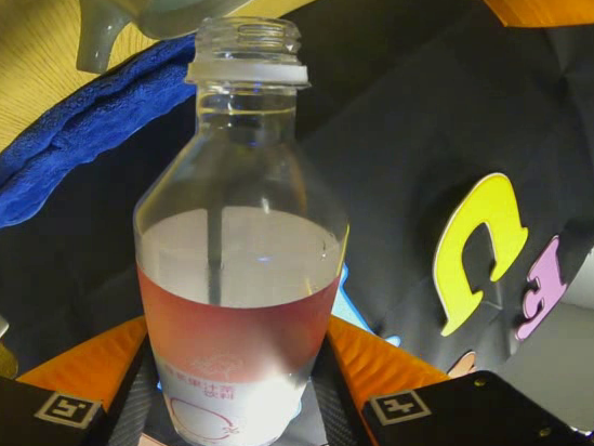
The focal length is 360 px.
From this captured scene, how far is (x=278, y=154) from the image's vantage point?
75 millimetres

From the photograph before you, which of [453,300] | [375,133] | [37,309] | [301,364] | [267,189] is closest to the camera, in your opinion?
[267,189]

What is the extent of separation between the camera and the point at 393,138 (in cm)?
52.0

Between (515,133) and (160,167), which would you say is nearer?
(160,167)

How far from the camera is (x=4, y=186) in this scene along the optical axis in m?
0.21

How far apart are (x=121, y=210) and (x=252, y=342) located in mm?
376

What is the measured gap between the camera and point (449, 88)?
1.805ft

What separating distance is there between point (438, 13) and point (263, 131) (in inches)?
24.60

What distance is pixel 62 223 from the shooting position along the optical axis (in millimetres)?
363

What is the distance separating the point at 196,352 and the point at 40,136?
0.25 meters

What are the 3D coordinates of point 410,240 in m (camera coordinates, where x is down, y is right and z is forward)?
(0.040, 0.194, 0.563)

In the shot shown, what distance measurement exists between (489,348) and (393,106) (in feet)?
2.70

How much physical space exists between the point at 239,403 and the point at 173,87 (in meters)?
0.30

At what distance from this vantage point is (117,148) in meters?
0.37

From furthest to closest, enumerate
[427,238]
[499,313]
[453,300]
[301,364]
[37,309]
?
[499,313]
[453,300]
[427,238]
[37,309]
[301,364]

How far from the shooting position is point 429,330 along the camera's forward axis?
2.127ft

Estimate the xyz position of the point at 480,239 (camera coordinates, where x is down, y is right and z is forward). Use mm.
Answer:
(55, 383, 639)

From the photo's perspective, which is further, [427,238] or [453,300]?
[453,300]

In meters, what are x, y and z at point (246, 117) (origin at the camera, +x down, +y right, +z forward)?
(-0.025, -0.010, 0.069)

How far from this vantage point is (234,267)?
69 mm

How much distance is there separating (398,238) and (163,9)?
528mm

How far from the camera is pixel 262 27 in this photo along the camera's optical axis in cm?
6.0

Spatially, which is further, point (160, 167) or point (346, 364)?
point (160, 167)
